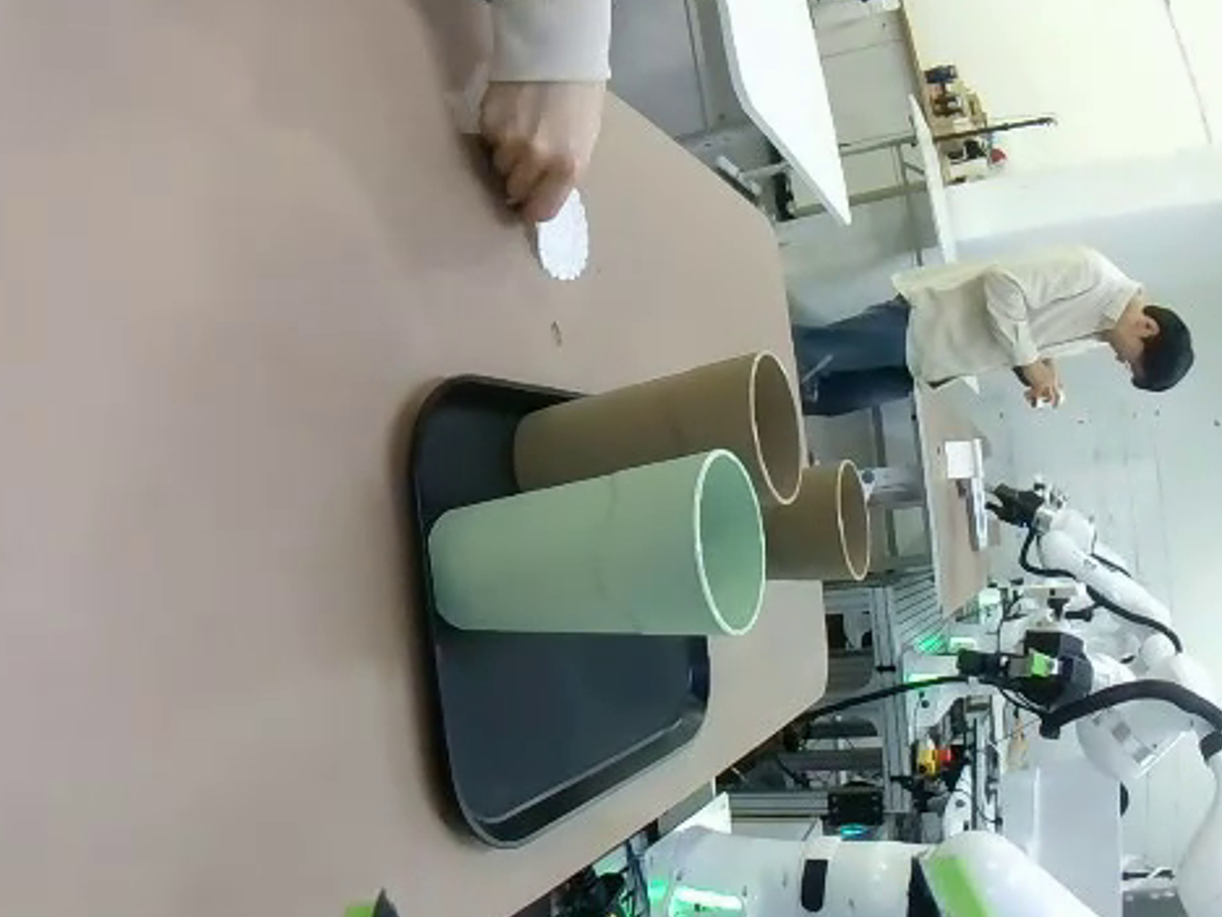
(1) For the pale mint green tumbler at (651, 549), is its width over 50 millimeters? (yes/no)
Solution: yes
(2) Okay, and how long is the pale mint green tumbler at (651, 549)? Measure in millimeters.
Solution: I'd guess 170 millimeters.
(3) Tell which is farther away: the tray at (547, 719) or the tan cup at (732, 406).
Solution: The tray is the farther one.
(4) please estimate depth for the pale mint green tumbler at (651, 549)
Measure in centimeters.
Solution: I'd estimate 40.8 centimeters.
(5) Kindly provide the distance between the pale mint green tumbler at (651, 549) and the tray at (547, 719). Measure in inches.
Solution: Estimated: 8.0 inches.
